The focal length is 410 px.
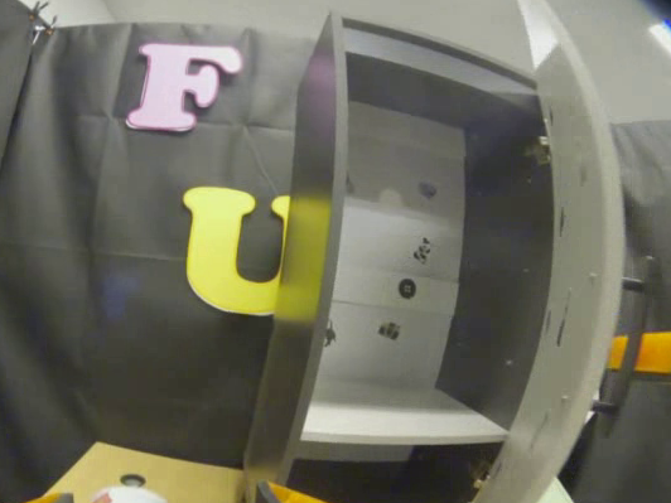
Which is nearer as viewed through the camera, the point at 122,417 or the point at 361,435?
the point at 361,435

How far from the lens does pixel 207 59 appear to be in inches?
38.98

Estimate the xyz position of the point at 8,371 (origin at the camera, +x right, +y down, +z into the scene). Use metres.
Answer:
(-0.802, 0.345, 0.719)

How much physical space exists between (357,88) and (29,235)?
0.861m

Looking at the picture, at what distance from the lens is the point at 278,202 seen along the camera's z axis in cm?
97.2

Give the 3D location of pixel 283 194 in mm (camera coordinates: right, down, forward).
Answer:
(-124, -159, 990)

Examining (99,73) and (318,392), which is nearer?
(318,392)

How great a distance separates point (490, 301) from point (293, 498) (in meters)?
0.691

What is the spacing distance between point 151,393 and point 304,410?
581 mm

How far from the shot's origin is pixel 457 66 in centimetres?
58.0

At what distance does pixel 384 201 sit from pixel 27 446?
115.1cm

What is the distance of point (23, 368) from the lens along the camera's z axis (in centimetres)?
73.8

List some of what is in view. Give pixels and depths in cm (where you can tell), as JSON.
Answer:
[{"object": "cabinet door", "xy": [571, 300]}, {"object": "pale shelf", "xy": [389, 421], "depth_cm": 56.8}]

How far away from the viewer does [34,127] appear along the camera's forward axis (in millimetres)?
813

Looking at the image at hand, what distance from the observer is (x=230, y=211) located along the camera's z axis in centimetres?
93.3

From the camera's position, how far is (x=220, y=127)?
0.973 metres

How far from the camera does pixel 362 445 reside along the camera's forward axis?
0.787 meters

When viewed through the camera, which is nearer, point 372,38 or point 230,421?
point 372,38
